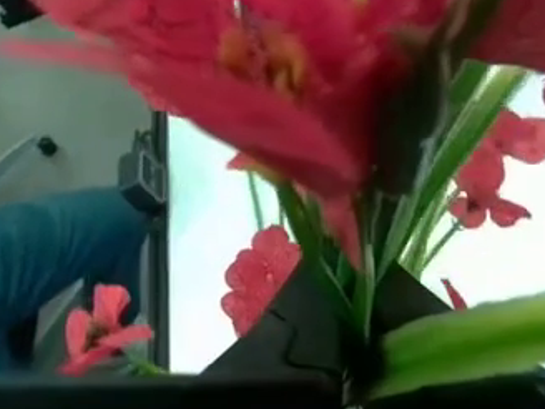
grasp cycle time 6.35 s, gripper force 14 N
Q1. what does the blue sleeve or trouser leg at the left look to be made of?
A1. Fabric, maybe denim

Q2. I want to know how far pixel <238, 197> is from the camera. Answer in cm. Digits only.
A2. 52.6

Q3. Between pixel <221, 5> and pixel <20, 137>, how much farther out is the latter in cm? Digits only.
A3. 206.1

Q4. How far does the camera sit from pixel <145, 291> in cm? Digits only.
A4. 50.2

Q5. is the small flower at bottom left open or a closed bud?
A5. It's open, with its petals spread.

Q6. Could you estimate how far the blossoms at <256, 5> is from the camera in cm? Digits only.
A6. 7.1

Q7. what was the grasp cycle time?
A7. The grasp cycle time was 6.35 s.

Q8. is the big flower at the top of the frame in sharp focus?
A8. No, it's blurry.

